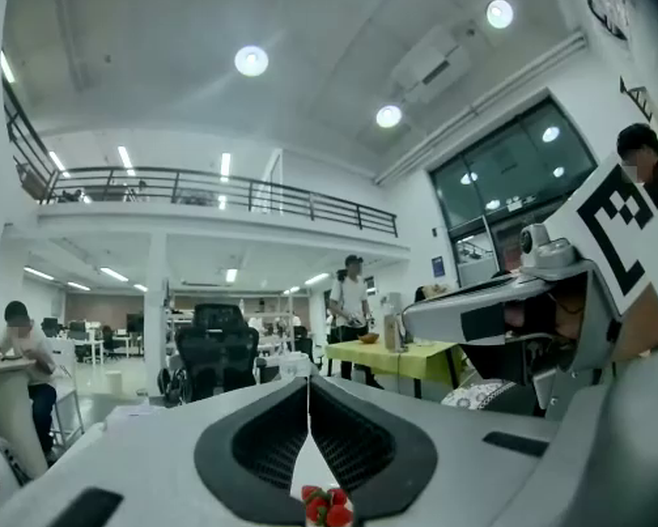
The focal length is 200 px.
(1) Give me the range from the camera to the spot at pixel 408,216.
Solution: 5.369 m
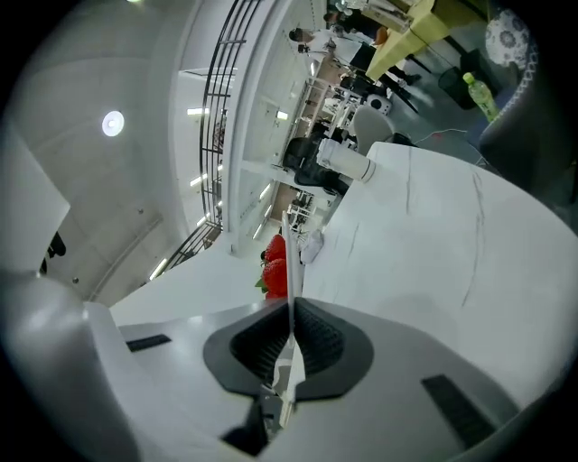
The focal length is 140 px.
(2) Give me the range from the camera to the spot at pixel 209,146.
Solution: 3.040 m
